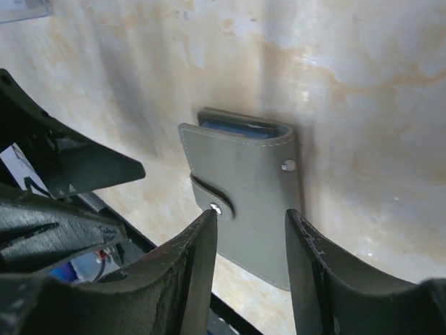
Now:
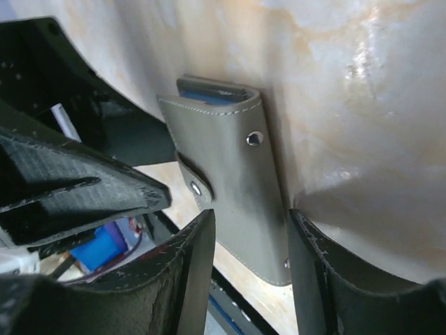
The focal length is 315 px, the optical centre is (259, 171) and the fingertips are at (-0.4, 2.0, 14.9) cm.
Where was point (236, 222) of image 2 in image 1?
[254, 236]
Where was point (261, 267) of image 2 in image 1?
[272, 274]
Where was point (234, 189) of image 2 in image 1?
[259, 208]
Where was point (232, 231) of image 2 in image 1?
[247, 244]
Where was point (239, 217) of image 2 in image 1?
[259, 232]
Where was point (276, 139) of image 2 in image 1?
[303, 165]
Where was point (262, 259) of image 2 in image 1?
[275, 267]
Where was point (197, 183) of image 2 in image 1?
[220, 204]
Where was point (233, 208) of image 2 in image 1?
[255, 224]
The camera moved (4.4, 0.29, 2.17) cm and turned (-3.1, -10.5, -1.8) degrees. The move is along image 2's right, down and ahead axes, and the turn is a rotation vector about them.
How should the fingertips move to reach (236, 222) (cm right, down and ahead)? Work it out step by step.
Same point in image 1: (254, 236)
Lens distortion: small
Without the rotation = (254, 236) rotated by (3.1, 10.5, 1.8) degrees = (310, 220)
Parallax in x = 310 - 236 = 74 px
Pixels from centre = 310 - 259 = 51 px
Depth = (focal length * move right - pixels from centre * move ahead) / parallax = (315 * 4.4 - 51 * 2.17) / 74 = (1386 - 110.67) / 74 = 1275.33 / 74 = 17.2 cm
Right of the camera = (x - centre x) * depth / focal length = (236 - 259) * 17.2 / 315 = -1.3 cm
Down from the camera = (y - centre y) * depth / focal length = (222 - 171) * 17.2 / 315 = 2.8 cm
From the fingertips = (right, down, depth) - fingertips = (-1.3, 2.8, 17.2) - (-0.4, 2.0, 14.9) = (-0.9, 0.8, 2.3) cm
Would closing now pinch that exact spot? no
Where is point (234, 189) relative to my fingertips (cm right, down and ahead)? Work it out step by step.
Same point in image 1: (259, 208)
Lens distortion: small
Without the rotation = (259, 208) rotated by (3.1, 10.5, 1.8) degrees = (316, 192)
Parallax in x = 316 - 234 = 82 px
Pixels from centre = 316 - 259 = 57 px
Depth = (focal length * move right - pixels from centre * move ahead) / parallax = (315 * 4.4 - 57 * 2.17) / 82 = (1386 - 123.69) / 82 = 1262.31 / 82 = 15.4 cm
Right of the camera = (x - centre x) * depth / focal length = (234 - 259) * 15.4 / 315 = -1.2 cm
Down from the camera = (y - centre y) * depth / focal length = (189 - 171) * 15.4 / 315 = 0.9 cm
From the fingertips = (right, down, depth) - fingertips = (-1.2, 0.9, 15.4) - (-0.4, 2.0, 14.9) = (-0.8, -1.1, 0.5) cm
Would closing now pinch that exact spot? maybe
